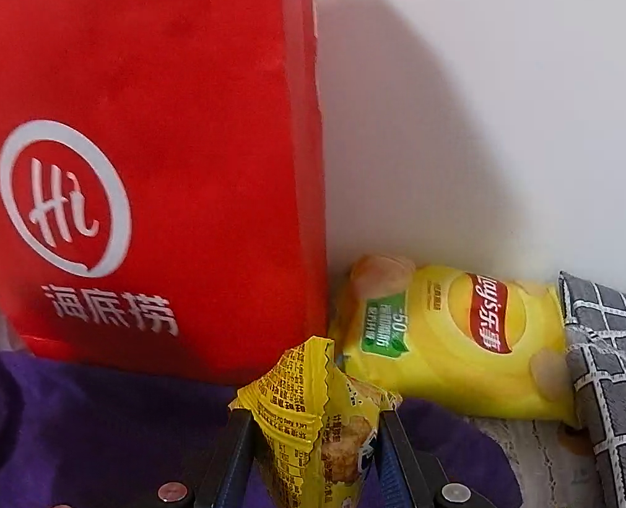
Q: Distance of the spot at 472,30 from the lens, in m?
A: 0.191 m, roughly.
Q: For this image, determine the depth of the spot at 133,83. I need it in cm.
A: 11.0 cm from the camera.
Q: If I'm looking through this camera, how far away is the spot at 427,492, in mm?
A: The camera is 66 mm from the spot at 427,492.
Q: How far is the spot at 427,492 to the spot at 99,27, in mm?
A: The distance is about 162 mm.
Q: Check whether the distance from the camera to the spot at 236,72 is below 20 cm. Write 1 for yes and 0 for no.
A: 1
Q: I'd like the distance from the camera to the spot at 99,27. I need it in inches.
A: The camera is 3.8 in from the spot at 99,27.
